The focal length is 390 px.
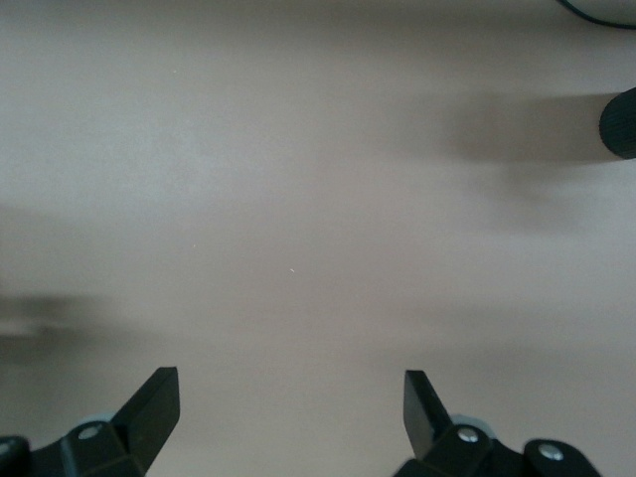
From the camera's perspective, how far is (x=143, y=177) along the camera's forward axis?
1.855 feet

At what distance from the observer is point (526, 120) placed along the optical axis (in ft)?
1.786

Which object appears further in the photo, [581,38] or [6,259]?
[6,259]

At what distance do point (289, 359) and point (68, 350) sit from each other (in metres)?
0.344

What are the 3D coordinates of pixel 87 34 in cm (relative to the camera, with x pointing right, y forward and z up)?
(-33.8, 55.3, 29.9)

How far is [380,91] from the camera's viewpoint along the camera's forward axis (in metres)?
0.547

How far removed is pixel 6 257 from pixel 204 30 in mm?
454

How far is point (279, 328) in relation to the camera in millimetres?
576

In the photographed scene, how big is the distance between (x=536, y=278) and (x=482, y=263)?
8.2 cm

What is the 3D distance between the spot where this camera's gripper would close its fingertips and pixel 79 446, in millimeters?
83

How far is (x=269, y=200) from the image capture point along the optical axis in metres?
0.563

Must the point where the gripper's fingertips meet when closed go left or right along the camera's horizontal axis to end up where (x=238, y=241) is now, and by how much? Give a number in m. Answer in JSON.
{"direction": "left", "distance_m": 0.111}

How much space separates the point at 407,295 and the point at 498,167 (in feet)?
0.742

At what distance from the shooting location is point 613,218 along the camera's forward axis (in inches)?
21.69

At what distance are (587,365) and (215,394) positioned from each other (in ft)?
1.845

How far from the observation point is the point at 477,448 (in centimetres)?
9.9

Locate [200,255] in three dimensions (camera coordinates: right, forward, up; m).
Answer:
(-0.179, 0.572, -0.024)

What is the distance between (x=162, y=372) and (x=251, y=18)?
1.789 ft

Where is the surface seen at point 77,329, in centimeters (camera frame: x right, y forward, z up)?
(-37.4, 58.5, -13.7)

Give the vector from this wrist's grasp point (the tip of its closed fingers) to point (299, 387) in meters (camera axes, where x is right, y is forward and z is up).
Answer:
(-0.021, 0.418, -0.163)

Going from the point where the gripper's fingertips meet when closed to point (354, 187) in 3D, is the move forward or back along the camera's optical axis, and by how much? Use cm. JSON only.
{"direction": "forward", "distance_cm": 39.4}

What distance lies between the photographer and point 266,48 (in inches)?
21.54

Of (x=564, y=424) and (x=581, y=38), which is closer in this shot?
(x=581, y=38)

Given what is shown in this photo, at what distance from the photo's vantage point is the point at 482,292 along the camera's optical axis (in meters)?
0.564
